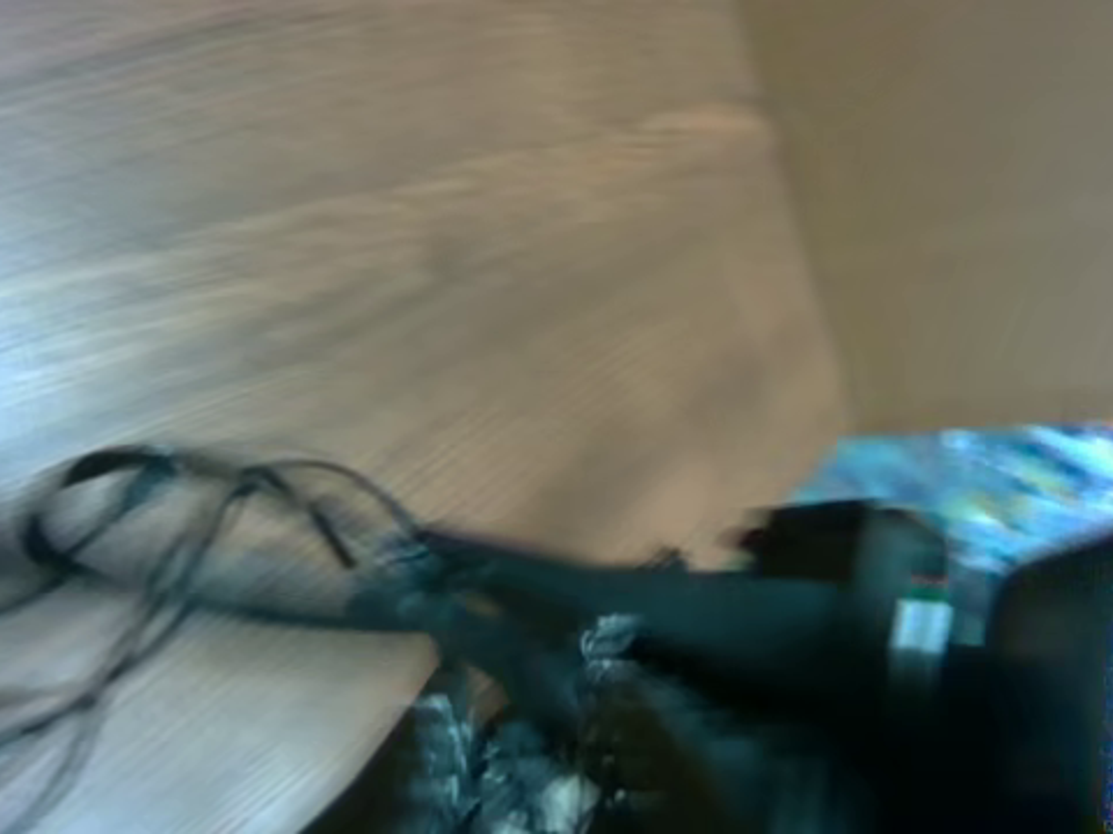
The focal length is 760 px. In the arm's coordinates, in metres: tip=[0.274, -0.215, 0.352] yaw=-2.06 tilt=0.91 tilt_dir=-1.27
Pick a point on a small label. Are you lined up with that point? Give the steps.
Small label: pixel (926, 628)
Where the gripper would land if it went straight down: (32, 560)
Offset right in the picture ~ 0.090 m
Offset up in the picture ~ 0.001 m
Picture right, in the arm's axes = (cos(yaw), sin(yaw)) = (cos(-2.06), sin(-2.06)) = (-0.470, -0.883)
Picture up, in the arm's axes = (-sin(yaw), cos(yaw)) = (0.883, -0.470)
Move = offset right * picture right + offset up * picture up = 0.090 * (-0.470, -0.883) + 0.001 * (0.883, -0.470) = (-0.041, -0.080) m
Target = tip + move = (0.274, -0.215) + (-0.041, -0.080) = (0.233, -0.295) m
Distance to move = sqrt((-0.041)**2 + (-0.080)**2) = 0.090 m
Lined up (within 0.02 m)? 0.090 >= 0.02, so no
